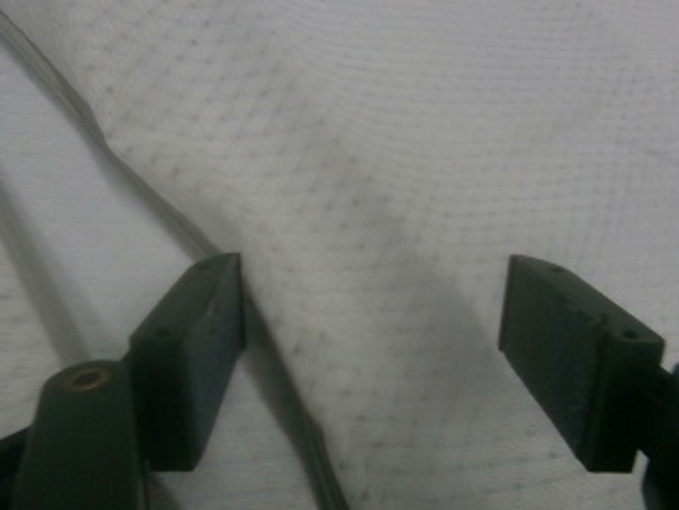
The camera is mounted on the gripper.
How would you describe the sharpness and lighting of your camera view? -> Soft, slightly blurry and dim
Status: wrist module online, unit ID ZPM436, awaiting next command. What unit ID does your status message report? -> ZPM436
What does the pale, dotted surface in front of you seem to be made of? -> Textured woven or mesh fabric
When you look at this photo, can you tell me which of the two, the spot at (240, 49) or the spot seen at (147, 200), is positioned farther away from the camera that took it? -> For the spot at (240, 49) versus the spot seen at (147, 200), the deeper object is the spot at (240, 49).
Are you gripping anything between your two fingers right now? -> No, my fingers are open and nothing is gripped between them.
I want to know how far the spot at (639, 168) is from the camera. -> From the viewpoint of this photo, the spot at (639, 168) is 6.6 inches away.
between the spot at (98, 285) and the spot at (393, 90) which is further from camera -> Between the spot at (98, 285) and the spot at (393, 90), the greater distance from the camera belongs to the spot at (393, 90).
